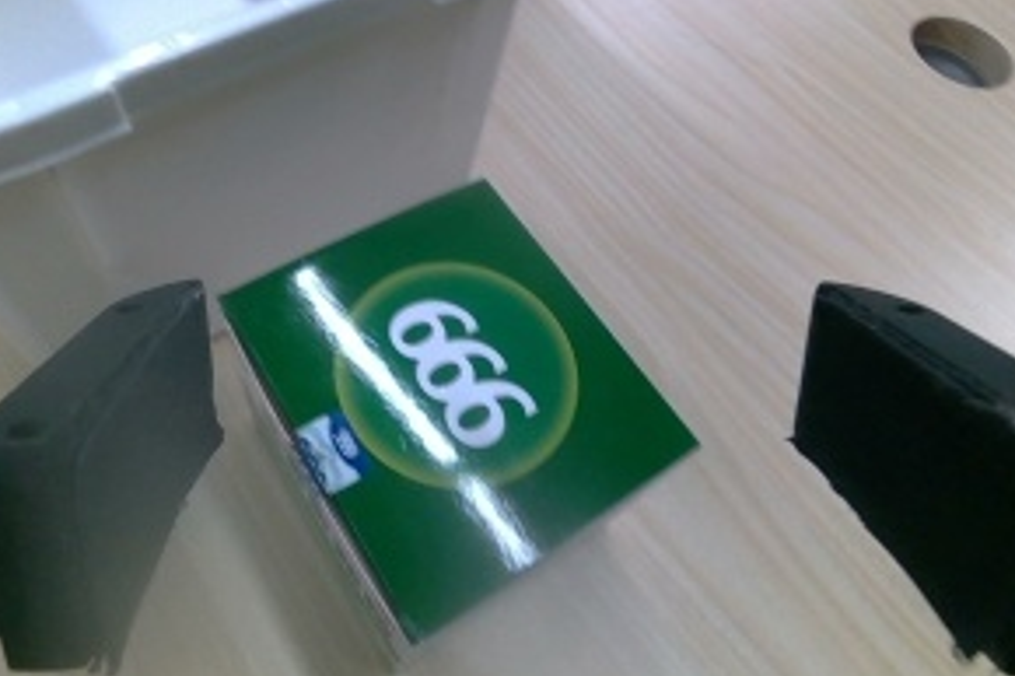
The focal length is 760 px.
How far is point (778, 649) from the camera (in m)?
0.209
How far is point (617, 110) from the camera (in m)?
0.308
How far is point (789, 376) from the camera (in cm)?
25.2
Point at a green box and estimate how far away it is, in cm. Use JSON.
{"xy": [477, 422], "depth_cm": 16.0}
